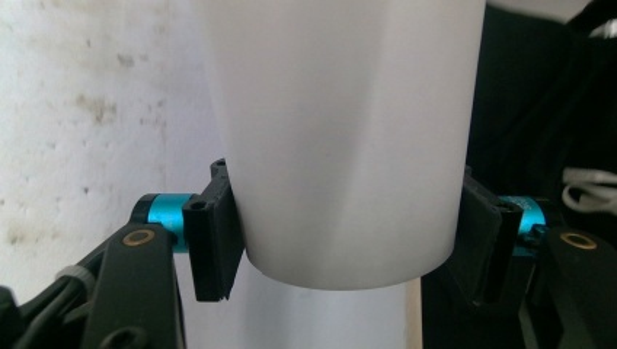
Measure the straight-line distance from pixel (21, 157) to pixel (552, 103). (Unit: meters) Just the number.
0.451
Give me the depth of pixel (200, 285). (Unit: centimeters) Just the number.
7.9
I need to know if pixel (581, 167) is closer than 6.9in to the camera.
no
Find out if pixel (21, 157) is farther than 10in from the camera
no
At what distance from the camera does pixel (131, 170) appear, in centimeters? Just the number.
17.0
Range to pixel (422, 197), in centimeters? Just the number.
7.0
